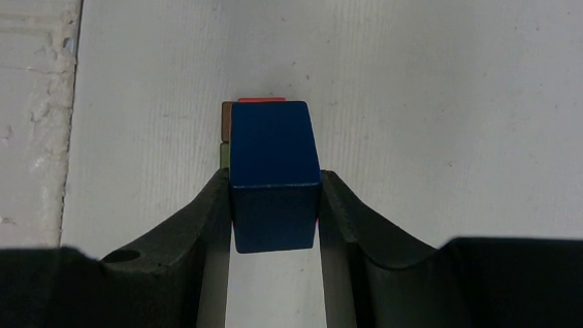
Q: Does the blue block at (276, 167) have a width larger than 5 cm?
A: No
Q: Give me the range from the camera to the blue block at (276, 167). Answer in cm.
A: 13.3 cm
Q: From the image, estimate how long the blue block at (276, 167) really is. Answer in cm.
A: 5.6 cm
